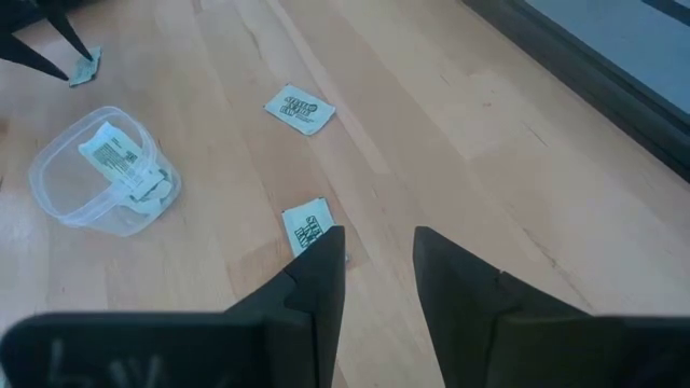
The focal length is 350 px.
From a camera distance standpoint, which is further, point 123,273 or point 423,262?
point 123,273

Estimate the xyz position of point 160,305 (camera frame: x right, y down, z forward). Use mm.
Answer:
(-130, 79, 246)

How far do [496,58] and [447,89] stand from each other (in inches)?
2.03

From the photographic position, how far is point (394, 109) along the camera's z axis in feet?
0.944

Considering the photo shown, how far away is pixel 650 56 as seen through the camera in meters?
0.243

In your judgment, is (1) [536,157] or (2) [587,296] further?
(1) [536,157]

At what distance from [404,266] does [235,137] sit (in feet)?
0.614

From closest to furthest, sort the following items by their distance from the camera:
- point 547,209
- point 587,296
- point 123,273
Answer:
point 587,296, point 547,209, point 123,273

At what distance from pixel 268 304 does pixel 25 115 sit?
1.629 ft

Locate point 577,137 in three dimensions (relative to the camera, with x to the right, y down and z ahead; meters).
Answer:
(0.162, -0.039, 0.242)

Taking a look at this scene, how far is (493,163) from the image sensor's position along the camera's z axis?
246mm

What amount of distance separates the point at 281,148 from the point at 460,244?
16.0cm

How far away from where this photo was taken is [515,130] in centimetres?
25.5

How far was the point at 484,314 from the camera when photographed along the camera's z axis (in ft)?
0.203

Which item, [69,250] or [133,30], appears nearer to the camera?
[69,250]

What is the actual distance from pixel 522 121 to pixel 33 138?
18.80 inches

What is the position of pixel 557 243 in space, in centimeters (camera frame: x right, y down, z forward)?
(13.0, 3.0, 21.2)

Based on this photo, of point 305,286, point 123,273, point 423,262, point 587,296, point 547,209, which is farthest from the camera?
point 123,273

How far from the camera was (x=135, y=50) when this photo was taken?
0.413m

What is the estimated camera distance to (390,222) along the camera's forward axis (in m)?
0.241

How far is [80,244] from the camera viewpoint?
11.37 inches

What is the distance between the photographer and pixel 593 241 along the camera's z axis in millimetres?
208

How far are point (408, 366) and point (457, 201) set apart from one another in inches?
4.32
